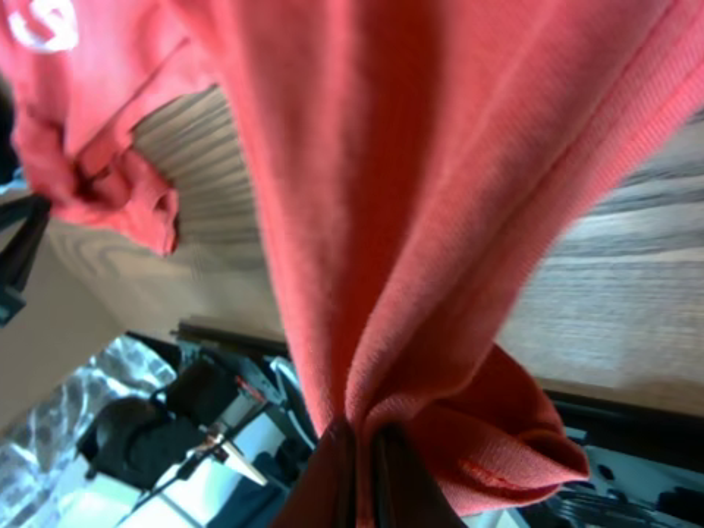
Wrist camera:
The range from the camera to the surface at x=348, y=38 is 165 mm.
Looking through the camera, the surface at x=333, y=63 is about 171 mm away.
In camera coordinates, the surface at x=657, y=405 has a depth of 196 mm.
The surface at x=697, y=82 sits 114 mm from the camera.
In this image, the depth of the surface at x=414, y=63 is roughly 159 mm.
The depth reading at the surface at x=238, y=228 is 336 mm.
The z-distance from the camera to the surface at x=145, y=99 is 290 mm.
